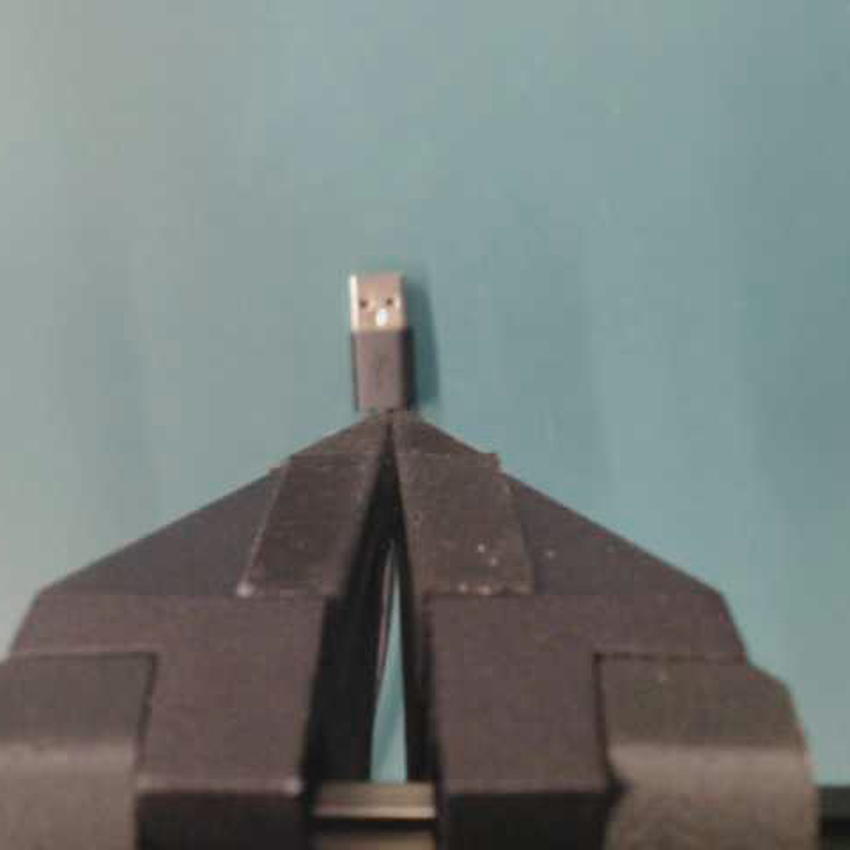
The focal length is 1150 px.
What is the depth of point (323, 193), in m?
0.25
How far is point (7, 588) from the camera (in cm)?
25.3
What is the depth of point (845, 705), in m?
0.23
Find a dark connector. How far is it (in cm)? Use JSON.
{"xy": [381, 363], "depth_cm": 23.4}
